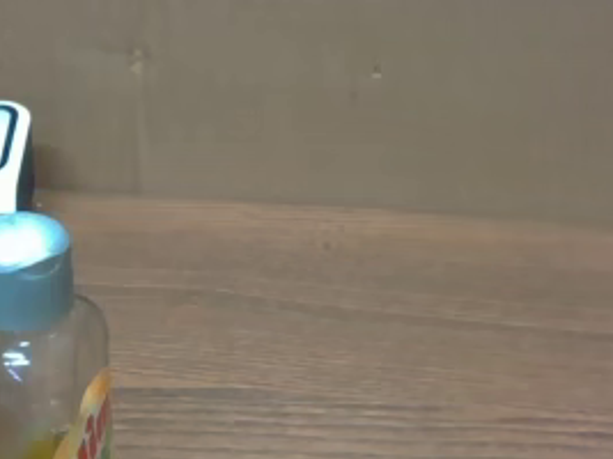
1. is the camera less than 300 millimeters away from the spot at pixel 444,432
Nope
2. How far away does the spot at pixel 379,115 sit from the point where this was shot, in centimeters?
About 60.4 centimeters
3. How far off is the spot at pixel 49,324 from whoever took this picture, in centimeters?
About 20.9 centimeters
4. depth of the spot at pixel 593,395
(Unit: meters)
About 0.421 meters
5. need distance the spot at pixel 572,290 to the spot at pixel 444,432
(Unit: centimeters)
About 18.9 centimeters
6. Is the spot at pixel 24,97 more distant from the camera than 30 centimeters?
Yep
